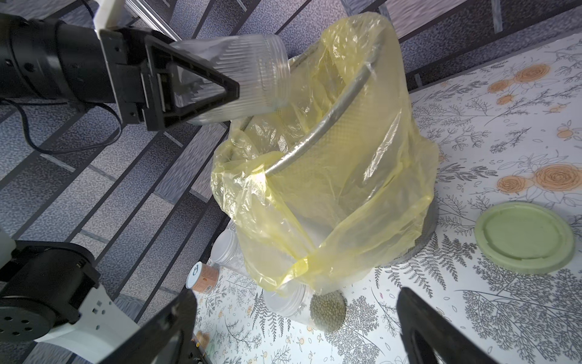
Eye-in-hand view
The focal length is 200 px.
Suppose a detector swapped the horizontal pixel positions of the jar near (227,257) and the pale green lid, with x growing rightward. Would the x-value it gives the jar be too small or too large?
too large
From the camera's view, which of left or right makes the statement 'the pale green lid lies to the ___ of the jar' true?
right
